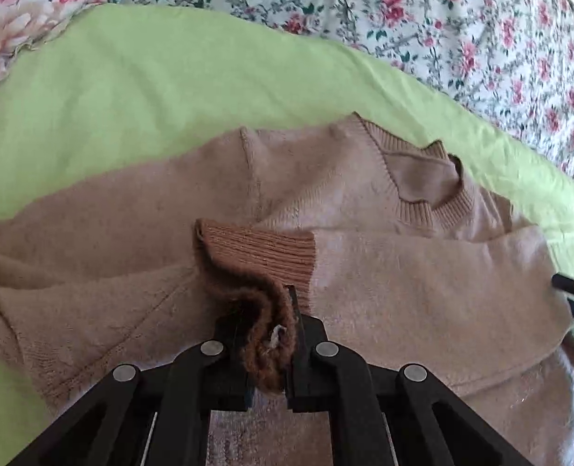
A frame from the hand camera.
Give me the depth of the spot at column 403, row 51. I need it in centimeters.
31.9
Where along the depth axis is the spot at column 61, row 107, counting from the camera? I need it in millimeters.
171
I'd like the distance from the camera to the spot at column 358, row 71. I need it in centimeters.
30.6
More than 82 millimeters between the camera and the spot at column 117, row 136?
yes
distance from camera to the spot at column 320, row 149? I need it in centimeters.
20.5
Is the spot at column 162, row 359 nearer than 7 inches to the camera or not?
yes
